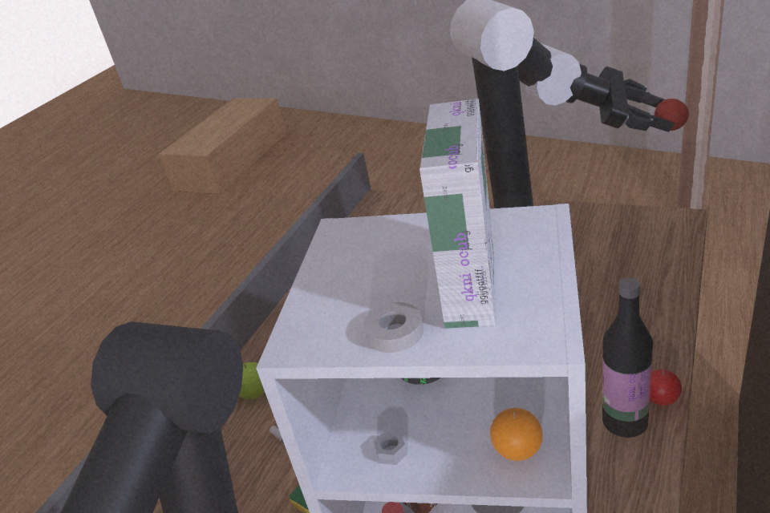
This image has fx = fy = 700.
The bottle near (626, 366) to the nut near (392, 454), how far (inches)?
=> approx. 16.6 inches
Is the distance from the camera to the bottle near (626, 366) smaller than the distance from the camera to the box near (459, 213)?
=> no
What's the camera depth reading for the nut near (392, 454) (inches)?
=> approx. 36.0 inches
Say the depth of the spot at pixel (135, 62). (Unit: inches)
=> approx. 207.2 inches
Need depth of the spot at pixel (634, 466) from the camera. (Unit: inches)
=> approx. 44.8 inches
